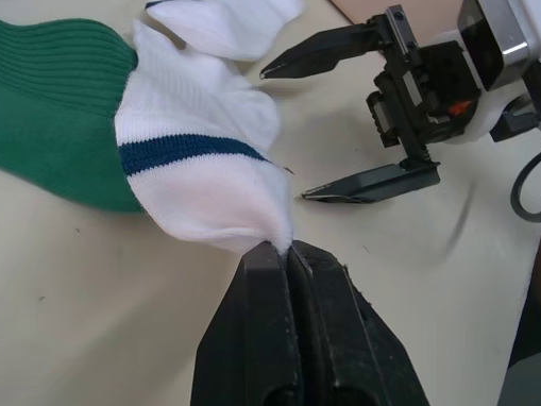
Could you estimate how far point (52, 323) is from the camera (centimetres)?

13.2 centimeters

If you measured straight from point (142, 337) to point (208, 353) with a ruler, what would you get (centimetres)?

9.3 centimeters

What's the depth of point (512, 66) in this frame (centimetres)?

17.7 centimeters

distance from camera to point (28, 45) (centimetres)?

18.1 centimeters

